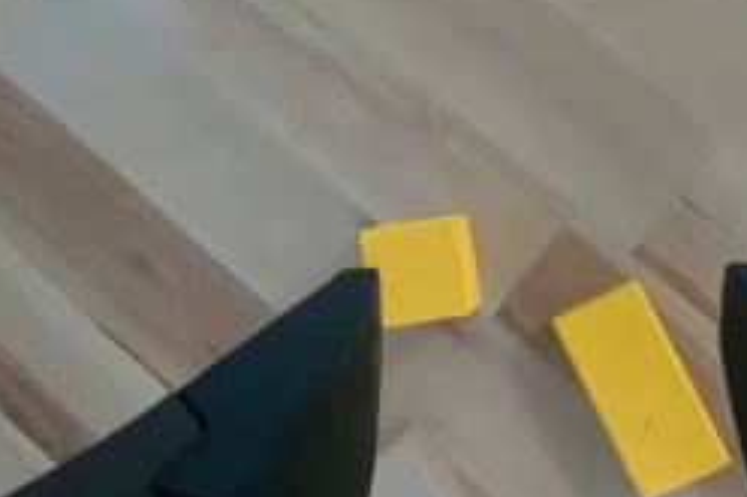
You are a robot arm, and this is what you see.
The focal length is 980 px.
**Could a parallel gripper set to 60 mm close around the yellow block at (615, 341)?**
yes

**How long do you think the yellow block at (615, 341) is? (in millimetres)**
62

